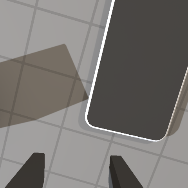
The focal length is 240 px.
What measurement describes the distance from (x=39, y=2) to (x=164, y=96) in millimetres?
134

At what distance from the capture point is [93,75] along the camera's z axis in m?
0.211

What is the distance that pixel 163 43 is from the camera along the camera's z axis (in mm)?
197

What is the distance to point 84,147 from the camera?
227 millimetres

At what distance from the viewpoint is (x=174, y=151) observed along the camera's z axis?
22.7 centimetres

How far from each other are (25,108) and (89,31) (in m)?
0.092

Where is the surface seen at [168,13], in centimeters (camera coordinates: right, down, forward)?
(6.0, -6.5, 19.2)

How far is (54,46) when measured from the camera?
8.10 inches

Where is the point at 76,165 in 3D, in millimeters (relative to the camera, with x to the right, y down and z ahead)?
(-17, 70, 231)

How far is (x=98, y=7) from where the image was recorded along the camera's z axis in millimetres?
199

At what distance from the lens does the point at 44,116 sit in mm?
220

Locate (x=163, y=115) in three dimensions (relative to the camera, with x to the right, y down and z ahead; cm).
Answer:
(6.1, 1.9, 21.1)

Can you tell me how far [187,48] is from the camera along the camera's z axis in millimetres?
198

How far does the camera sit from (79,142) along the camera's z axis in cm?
22.5
